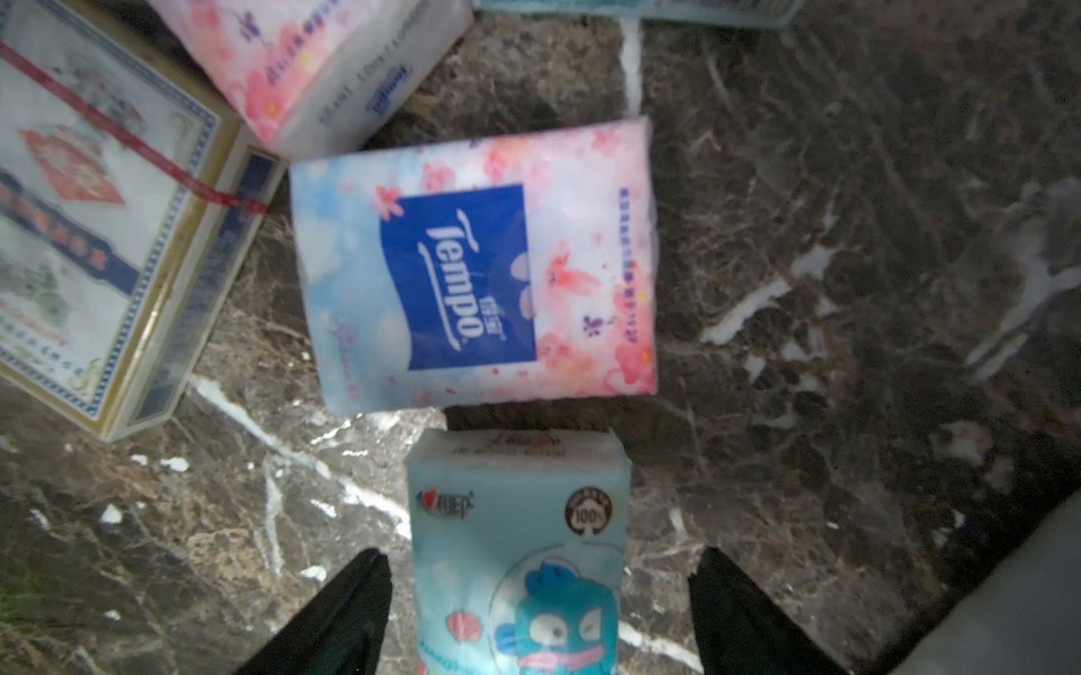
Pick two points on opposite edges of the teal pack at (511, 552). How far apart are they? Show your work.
Real span ≈ 4.9 cm
Endpoints: (412, 552), (625, 552)
Span in pixels = 625 - 412 = 213 px
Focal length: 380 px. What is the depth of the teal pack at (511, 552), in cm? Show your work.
Depth = focal length · real span / span in pixels = 380 · 4.9 / 213 = 8.7 cm
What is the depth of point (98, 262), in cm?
9.0
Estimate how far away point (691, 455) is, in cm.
11.2
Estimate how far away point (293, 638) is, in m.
0.064
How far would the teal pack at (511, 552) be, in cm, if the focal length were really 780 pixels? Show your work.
Depth = focal length · real span / span in pixels = 780 · 4.9 / 213 = 17.9 cm
